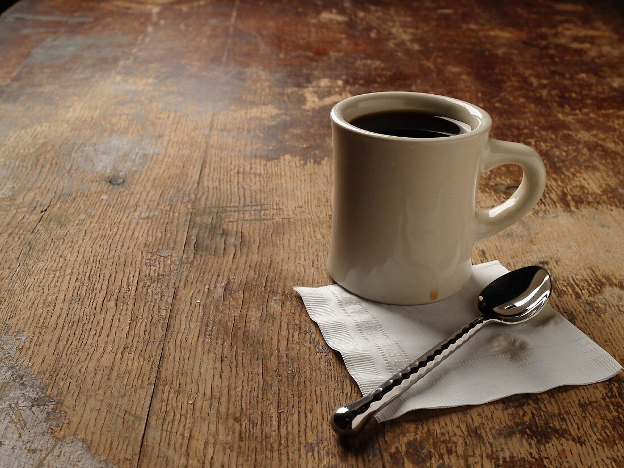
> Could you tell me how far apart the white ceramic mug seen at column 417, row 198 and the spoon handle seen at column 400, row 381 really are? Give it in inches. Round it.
approx 4 inches
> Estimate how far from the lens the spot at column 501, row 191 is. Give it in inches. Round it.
The camera is 24 inches from the spot at column 501, row 191.
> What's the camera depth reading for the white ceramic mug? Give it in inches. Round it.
17 inches from the camera.
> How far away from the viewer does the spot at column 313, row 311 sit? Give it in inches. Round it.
Approximately 18 inches.
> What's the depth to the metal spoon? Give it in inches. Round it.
The metal spoon sits about 18 inches away.
